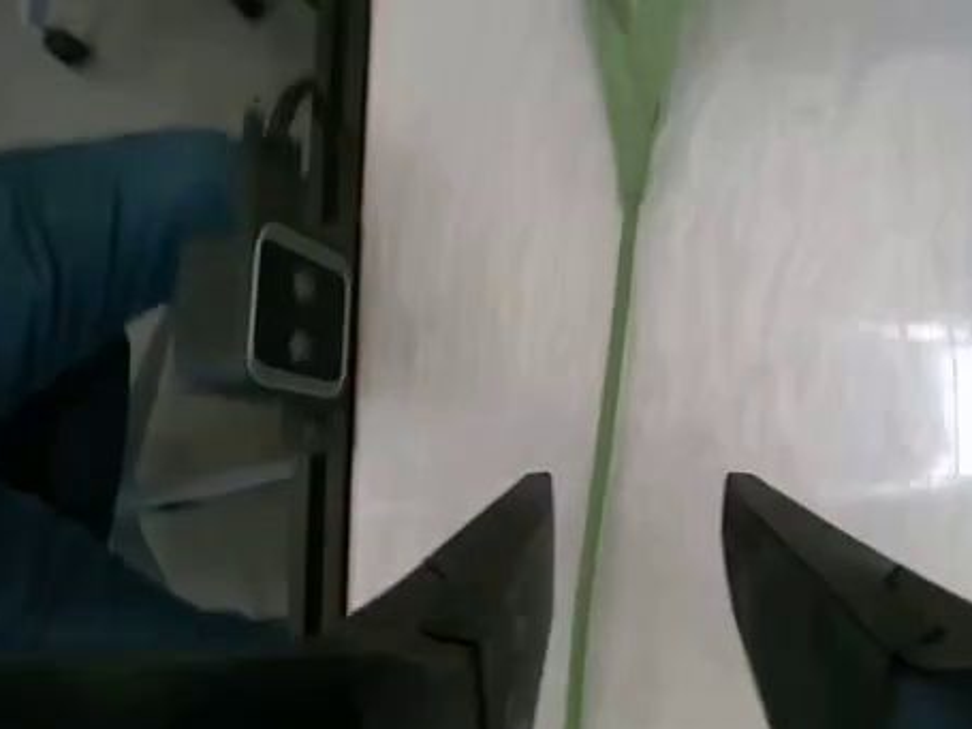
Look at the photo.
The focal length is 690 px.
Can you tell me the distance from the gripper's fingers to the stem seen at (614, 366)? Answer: That's about 10.4 centimetres.
